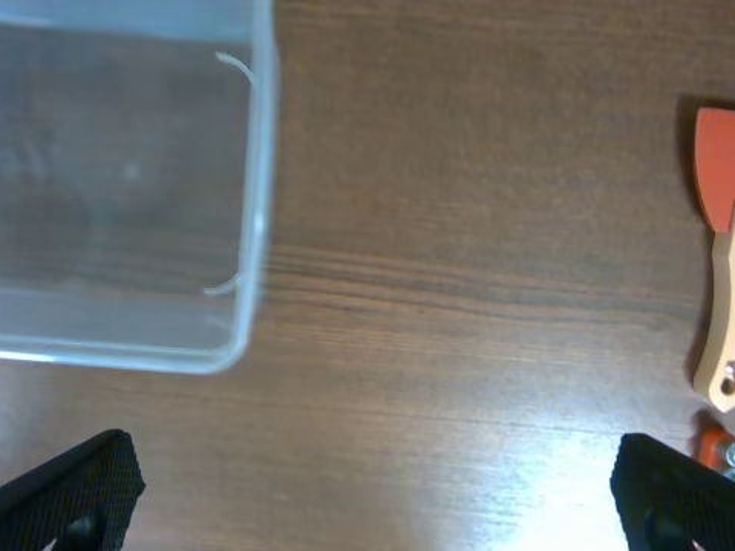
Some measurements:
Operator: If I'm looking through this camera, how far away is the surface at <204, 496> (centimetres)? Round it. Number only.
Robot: 34
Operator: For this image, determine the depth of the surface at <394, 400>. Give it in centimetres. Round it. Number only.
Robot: 33
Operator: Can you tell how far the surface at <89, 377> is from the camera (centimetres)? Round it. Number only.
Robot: 33
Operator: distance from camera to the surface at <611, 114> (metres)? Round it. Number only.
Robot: 0.30
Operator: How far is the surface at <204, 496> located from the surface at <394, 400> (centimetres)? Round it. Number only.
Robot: 14
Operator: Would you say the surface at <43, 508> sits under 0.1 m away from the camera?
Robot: yep
